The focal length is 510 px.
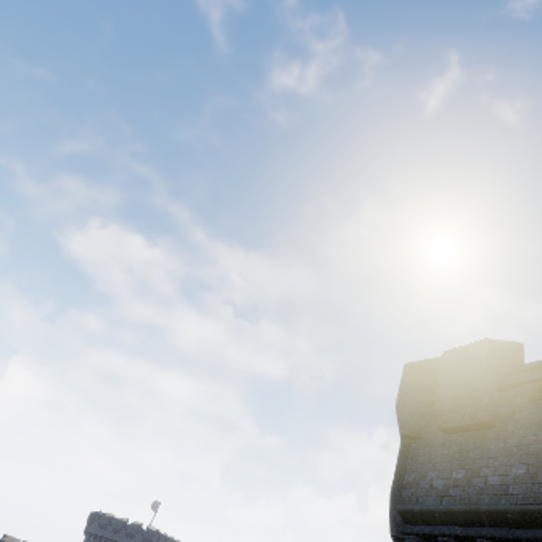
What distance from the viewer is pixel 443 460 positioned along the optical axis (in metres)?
10.6

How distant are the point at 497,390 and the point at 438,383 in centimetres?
141

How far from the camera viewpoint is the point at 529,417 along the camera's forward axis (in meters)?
9.12

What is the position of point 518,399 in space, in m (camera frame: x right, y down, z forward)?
(4.95, 2.56, 9.57)

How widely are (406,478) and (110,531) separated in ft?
281

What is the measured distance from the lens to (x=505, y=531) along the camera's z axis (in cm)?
851

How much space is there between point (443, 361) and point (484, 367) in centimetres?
136

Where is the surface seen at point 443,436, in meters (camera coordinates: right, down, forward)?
(3.88, 3.64, 10.97)

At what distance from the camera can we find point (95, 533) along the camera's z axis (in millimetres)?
85781

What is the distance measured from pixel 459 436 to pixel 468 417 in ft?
2.20

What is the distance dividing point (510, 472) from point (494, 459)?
487 mm

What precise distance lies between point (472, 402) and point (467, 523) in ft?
7.22

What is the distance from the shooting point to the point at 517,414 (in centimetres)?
943

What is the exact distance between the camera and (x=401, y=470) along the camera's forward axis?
37.8 feet

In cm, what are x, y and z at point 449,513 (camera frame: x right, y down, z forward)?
(355, 471, 974)

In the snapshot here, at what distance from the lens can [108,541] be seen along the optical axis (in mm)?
84535

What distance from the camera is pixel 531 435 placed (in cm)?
890

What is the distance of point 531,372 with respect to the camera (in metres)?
9.68
